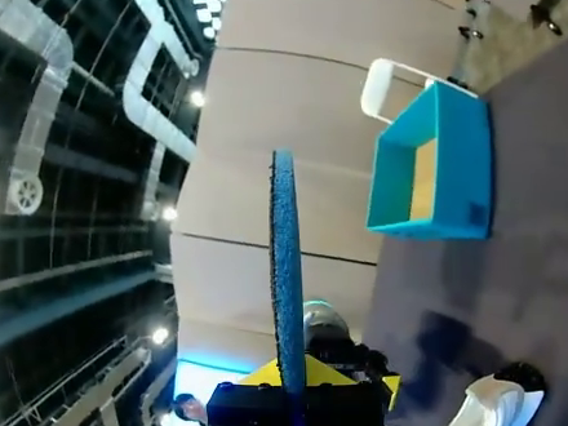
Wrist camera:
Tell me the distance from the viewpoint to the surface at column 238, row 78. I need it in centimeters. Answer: 181.3
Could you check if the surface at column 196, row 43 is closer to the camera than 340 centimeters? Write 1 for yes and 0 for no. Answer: 0
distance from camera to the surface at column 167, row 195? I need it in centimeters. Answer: 594.9
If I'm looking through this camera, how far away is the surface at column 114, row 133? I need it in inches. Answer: 165.3
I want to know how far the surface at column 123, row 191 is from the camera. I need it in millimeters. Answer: 4855
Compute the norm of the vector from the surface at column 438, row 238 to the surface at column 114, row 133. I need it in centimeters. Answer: 528.8
